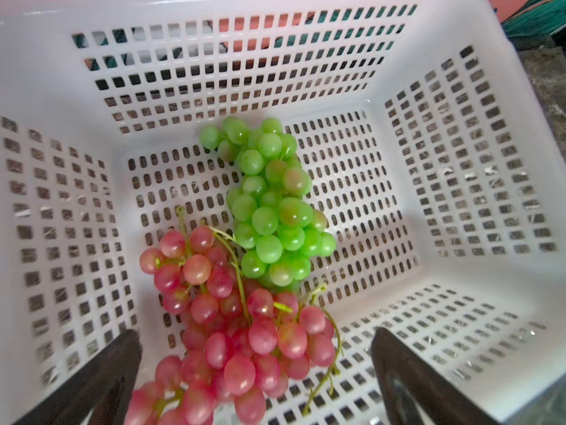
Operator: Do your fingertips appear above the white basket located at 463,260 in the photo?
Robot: no
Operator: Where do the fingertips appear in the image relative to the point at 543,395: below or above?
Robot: above
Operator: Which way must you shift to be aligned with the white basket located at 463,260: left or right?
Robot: right
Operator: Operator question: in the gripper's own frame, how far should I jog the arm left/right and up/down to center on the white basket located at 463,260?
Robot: right: 200 mm; down: 58 mm
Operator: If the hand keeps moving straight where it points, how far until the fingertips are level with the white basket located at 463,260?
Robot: approximately 118 mm
